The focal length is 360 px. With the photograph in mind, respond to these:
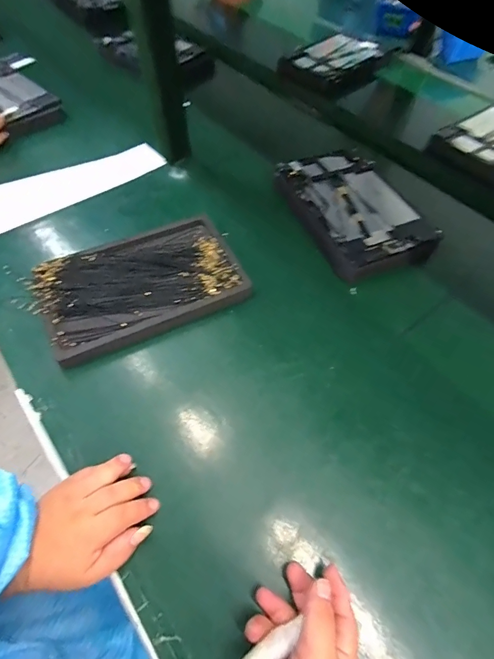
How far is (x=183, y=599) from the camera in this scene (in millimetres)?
308

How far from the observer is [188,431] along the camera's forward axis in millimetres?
384

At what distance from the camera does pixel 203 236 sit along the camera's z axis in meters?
0.518

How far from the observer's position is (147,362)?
0.423 metres

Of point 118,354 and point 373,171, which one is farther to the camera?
point 373,171

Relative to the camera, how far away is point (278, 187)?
0.579 m

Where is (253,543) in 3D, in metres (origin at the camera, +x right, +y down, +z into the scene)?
(0.006, 0.197, 0.331)

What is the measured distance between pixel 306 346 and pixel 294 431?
0.104 m

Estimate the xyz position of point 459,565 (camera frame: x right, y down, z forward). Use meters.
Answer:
(0.189, 0.210, 0.320)

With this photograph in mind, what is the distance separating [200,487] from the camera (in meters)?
0.356

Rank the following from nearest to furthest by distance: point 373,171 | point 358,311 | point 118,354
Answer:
point 118,354
point 358,311
point 373,171

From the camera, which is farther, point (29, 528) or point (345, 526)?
point (345, 526)

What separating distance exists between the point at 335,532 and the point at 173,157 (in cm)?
58.7

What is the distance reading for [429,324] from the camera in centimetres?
46.4

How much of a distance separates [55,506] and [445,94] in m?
1.126

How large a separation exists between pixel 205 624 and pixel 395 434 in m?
0.248

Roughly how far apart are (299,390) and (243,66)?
31.68 inches

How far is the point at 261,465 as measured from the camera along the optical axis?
1.205 feet

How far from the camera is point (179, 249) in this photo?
49.6cm

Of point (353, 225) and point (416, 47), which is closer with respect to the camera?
point (353, 225)

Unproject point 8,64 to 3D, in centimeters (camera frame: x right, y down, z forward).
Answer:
(-51.4, -57.1, 77.6)

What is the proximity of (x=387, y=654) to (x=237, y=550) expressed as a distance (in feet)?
0.464

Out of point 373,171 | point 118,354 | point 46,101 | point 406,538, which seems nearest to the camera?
point 406,538
